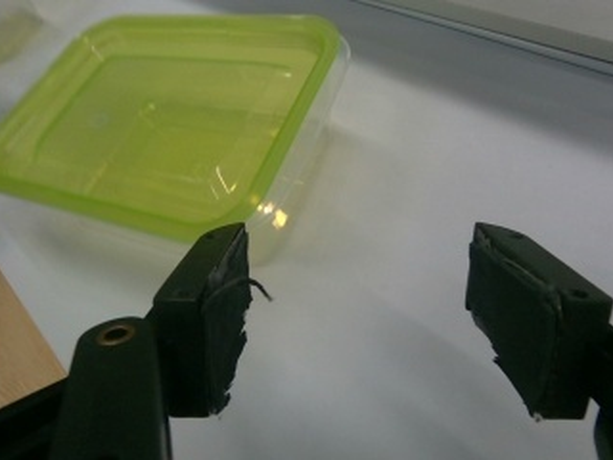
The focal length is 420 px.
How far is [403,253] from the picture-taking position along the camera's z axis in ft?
0.542

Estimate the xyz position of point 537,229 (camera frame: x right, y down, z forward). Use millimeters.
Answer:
(88, 0, 155)

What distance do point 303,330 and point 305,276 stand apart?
0.022 meters

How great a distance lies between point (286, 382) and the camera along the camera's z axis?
0.506ft

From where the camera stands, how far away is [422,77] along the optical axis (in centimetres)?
20.8

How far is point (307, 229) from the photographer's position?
0.183 metres

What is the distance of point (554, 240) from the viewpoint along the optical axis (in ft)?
0.494

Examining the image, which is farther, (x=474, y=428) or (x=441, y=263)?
(x=441, y=263)

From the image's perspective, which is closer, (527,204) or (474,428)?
(474,428)

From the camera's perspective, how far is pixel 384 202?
0.587ft

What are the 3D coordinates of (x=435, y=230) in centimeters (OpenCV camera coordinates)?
(5.2, 0.0, 16.6)

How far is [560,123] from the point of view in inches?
6.80

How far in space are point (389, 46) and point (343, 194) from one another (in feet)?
0.317

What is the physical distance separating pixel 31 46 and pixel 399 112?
0.310m

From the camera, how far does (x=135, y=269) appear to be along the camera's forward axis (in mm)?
201

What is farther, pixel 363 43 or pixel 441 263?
pixel 363 43

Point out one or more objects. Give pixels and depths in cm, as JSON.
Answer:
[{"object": "rectangular container", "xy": [158, 123], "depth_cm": 23.8}]

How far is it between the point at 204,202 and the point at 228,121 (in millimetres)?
48
